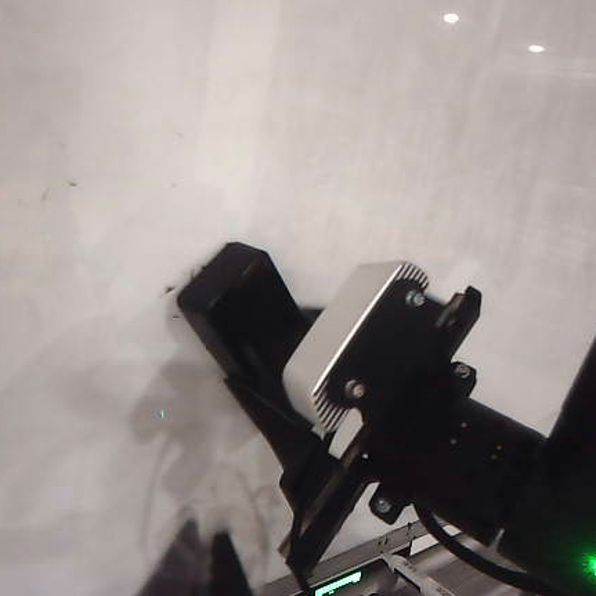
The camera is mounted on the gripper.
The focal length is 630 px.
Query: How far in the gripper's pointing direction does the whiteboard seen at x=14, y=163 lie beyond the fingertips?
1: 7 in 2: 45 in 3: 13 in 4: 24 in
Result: 1
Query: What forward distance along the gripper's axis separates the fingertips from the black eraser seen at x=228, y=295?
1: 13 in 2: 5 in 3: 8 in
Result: 3
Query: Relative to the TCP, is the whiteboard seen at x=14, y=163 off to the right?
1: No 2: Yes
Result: 1
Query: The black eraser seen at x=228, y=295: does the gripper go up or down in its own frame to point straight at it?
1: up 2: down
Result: 2
